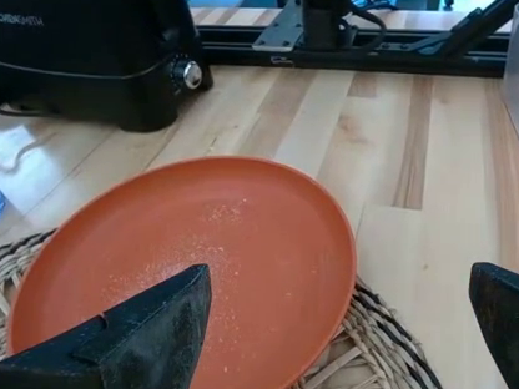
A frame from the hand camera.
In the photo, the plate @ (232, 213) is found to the left of the gripper.
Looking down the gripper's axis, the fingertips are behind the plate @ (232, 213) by 0.177m.
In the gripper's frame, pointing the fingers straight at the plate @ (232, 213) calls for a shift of 0.062m left and 0.045m down.
